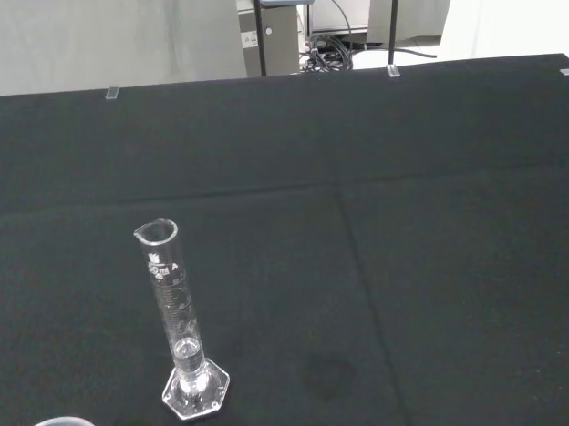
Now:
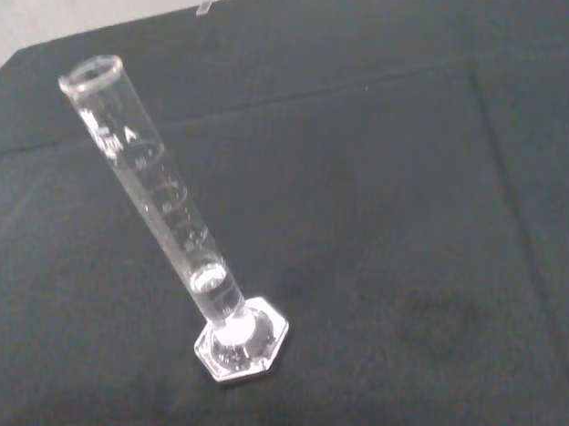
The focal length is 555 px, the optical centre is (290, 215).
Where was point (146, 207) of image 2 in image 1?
[168, 306]
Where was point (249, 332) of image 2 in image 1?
[204, 384]
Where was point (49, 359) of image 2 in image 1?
[36, 407]
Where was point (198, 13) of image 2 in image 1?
[107, 97]
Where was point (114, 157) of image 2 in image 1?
[161, 278]
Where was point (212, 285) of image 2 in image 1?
[191, 353]
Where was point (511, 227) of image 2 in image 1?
[367, 310]
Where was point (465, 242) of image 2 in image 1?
[340, 320]
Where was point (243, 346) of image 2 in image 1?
[199, 394]
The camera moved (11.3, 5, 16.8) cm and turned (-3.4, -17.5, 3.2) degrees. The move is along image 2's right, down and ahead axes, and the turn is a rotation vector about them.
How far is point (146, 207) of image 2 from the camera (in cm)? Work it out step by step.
Same point in image 1: (168, 306)
Lens distortion: small
Corrected for the turn = (168, 306) rotated by (3.4, 17.5, -3.2) degrees = (344, 273)
Shift in x = 344 − 146 = 198 px
Pixels from centre = 344 − 290 = 54 px
Depth = (focal length × move right − pixels from centre × move ahead) ÷ shift = (555 × 11.3 − 54 × 16.8) ÷ 198 = (6271.5 − 907.2) ÷ 198 = 5364.3 ÷ 198 = 27.1 cm
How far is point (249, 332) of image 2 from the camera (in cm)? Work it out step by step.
Same point in image 1: (204, 384)
Lens distortion: small
Corrected for the turn = (204, 384) rotated by (3.4, 17.5, -3.2) degrees = (383, 348)
Shift in x = 383 − 249 = 134 px
Pixels from centre = 383 − 290 = 93 px
Depth = (focal length × move right − pixels from centre × move ahead) ÷ shift = (555 × 11.3 − 93 × 16.8) ÷ 134 = (6271.5 − 1562.4) ÷ 134 = 4709.1 ÷ 134 = 35.1 cm
